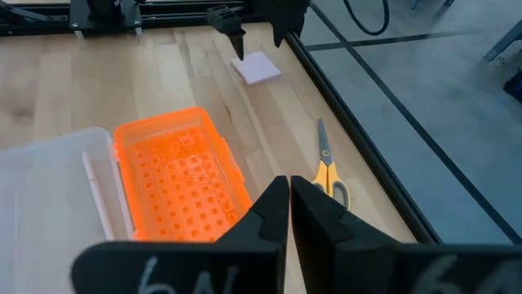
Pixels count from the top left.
Does moving the orange lid rightward, as the camera sees it, eat into the gap between it and the yellow-handled scissors?
(a) yes (b) no
-> a
Which word wrongly describes where the yellow-handled scissors is relative to the orange lid, right or left?
(a) right (b) left
-> b
